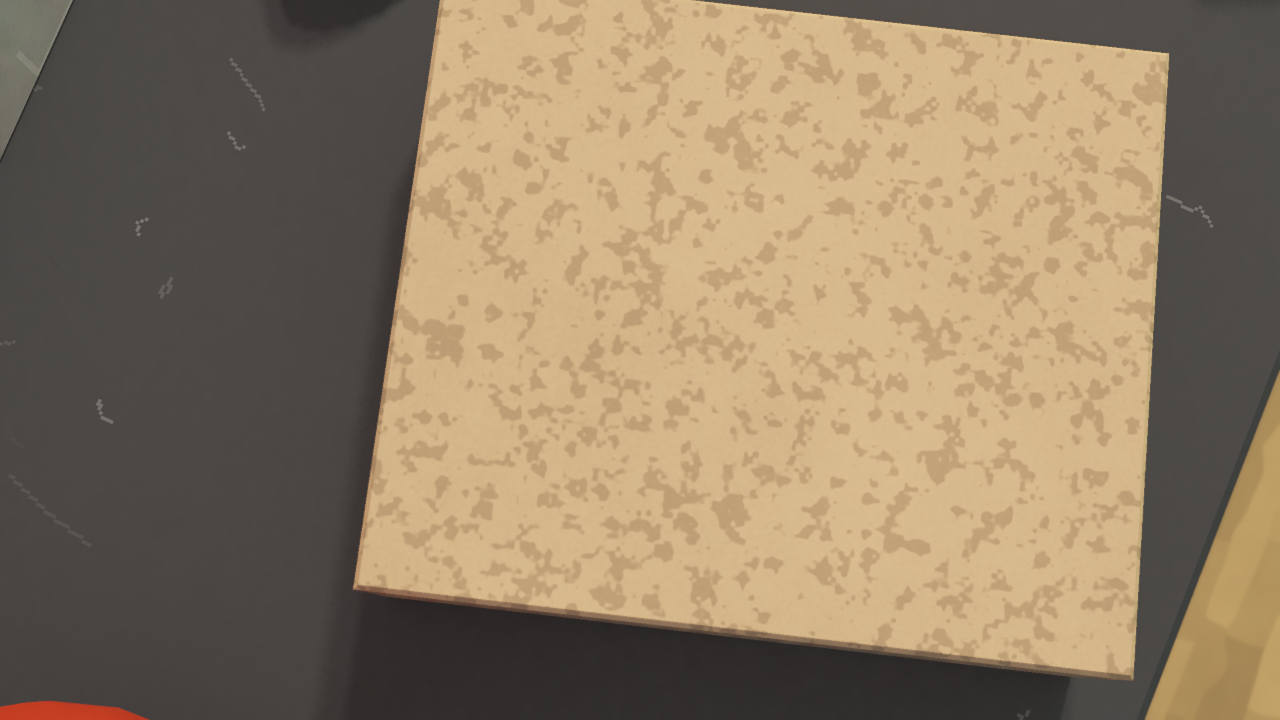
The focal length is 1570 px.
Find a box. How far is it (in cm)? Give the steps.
Position in the image: (776, 331)
Opposite edges: (398, 284), (1150, 368)
Span in the image = sqrt((1150 - 398)^2 + (368 - 284)^2) = 757 px
Real span ≈ 12.3 cm
Distance = focal length * real span / span in the image = 1570 * 12.3 / 757 = 25.5 cm
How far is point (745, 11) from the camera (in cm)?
26.5
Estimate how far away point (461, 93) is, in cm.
26.2
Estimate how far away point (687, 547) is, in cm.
24.8
